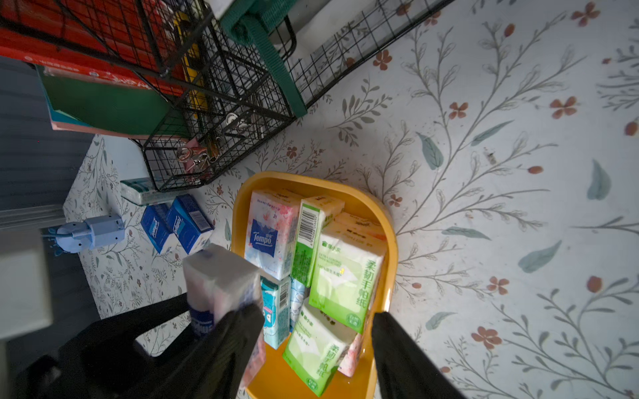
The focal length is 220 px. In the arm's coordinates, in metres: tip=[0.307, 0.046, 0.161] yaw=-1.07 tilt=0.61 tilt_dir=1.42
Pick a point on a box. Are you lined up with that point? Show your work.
Box: pixel (187, 219)
Going straight down, the gripper lands at: (368, 253)
Gap right in the image ≈ -0.290 m
Gap up in the image ≈ -0.013 m, after correcting for the viewing angle (in raw pixels, the point is above the landing spot)
Image right, in the arm's axes = (cos(yaw), sin(yaw)) = (cos(-1.07), sin(-1.07)) = (0.480, -0.877)
Image up, in the arm's axes = (-sin(yaw), cos(yaw)) = (0.877, 0.480)
Move = gap right × image right + gap up × image up = -0.290 × (0.480, -0.877) + (-0.013) × (0.877, 0.480) = (-0.151, 0.248) m
Goal = tip + move = (0.307, 0.046) + (-0.151, 0.248) = (0.156, 0.294) m
Distance to move = √((-0.151)² + 0.248²) = 0.290 m
Lined up (within 0.02 m)? 0.290 ≥ 0.02, so no
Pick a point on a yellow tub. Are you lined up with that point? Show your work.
Yellow tub: pixel (276, 383)
Going straight down, the gripper lands at: (368, 253)
Gap right in the image ≈ -0.109 m
Gap up in the image ≈ -0.174 m
Image right, in the arm's axes = (cos(yaw), sin(yaw)) = (cos(-1.07), sin(-1.07)) = (0.480, -0.877)
Image up, in the arm's axes = (-sin(yaw), cos(yaw)) = (0.877, 0.480)
Move = gap right × image right + gap up × image up = -0.109 × (0.480, -0.877) + (-0.174) × (0.877, 0.480) = (-0.205, 0.012) m
Goal = tip + move = (0.307, 0.046) + (-0.205, 0.012) = (0.102, 0.058) m
Distance to move = √((-0.205)² + 0.012²) = 0.205 m
Lined up (within 0.02 m)? 0.205 ≥ 0.02, so no
